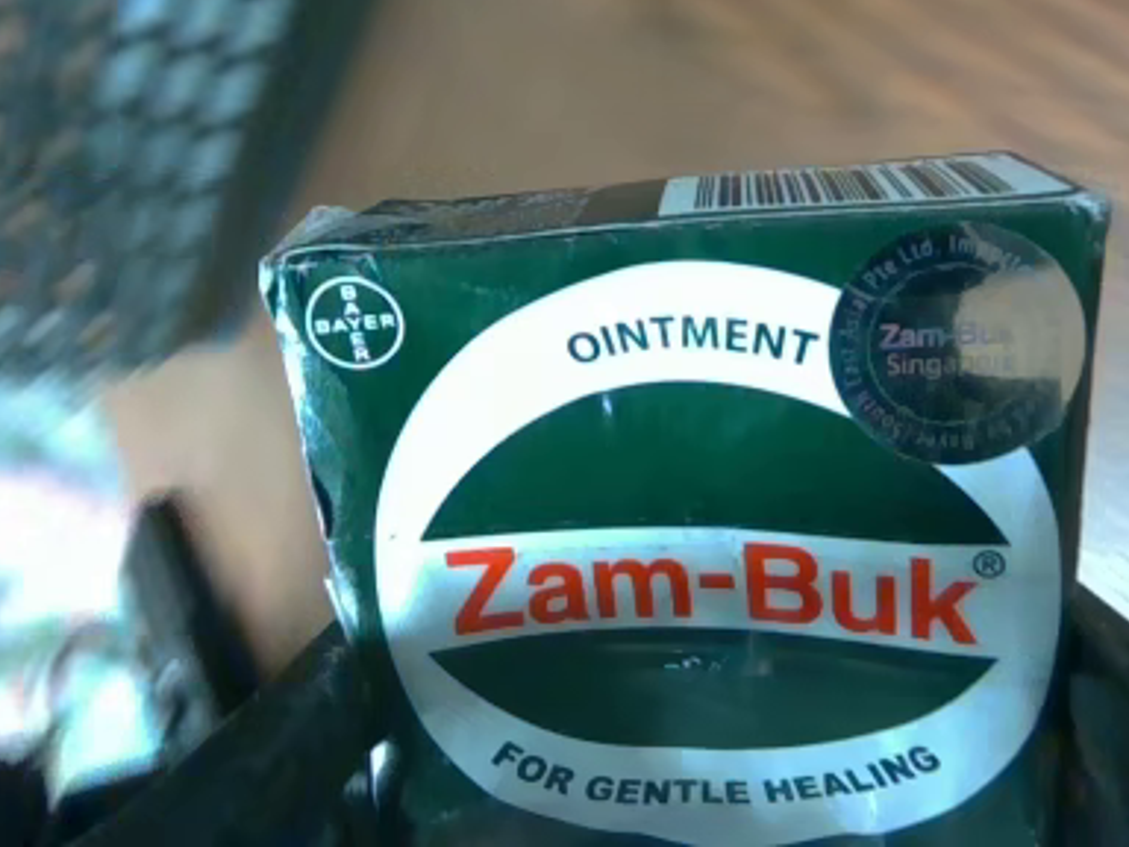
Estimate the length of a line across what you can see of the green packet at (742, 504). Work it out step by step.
True size ≈ 6.0 cm
Edge pixels: (321, 514), (1079, 497)
Size in the image = √((1079 - 321)² + (514 - 497)²) = 758 px
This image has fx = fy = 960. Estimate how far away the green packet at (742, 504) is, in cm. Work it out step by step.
Distance = focal length × true size / size in the image = 960 × 6.0 / 758 = 7.6 cm
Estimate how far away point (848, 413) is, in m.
0.071
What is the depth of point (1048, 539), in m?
0.073
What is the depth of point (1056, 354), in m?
0.070
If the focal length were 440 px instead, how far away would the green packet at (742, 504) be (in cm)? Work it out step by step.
Distance = focal length × true size / size in the image = 440 × 6.0 / 758 = 3.5 cm
